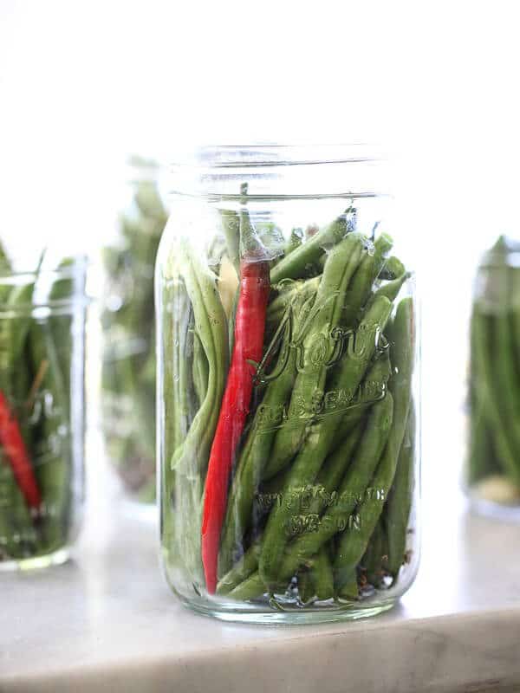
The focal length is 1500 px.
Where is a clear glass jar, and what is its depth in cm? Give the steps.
Pixel: (288, 389)
Edge pixels: (277, 146), (295, 621)
Size in the image = √((295 - 277)² + (621 - 146)²) = 475 px
Physical size ≈ 16.9 cm
Distance from the camera = focal length · physical size / size in the image = 1500 · 16.9 / 475 = 53.4 cm
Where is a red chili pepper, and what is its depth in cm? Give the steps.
Pixel: (233, 408)
Edge pixels: (210, 592), (259, 262)
Size in the image = √((259 - 210)² + (592 - 262)²) = 334 px
Physical size ≈ 11.8 cm
Distance from the camera = focal length · physical size / size in the image = 1500 · 11.8 / 334 = 53.0 cm
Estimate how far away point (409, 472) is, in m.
0.554
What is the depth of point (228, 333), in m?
0.532
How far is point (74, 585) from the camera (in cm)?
60.2
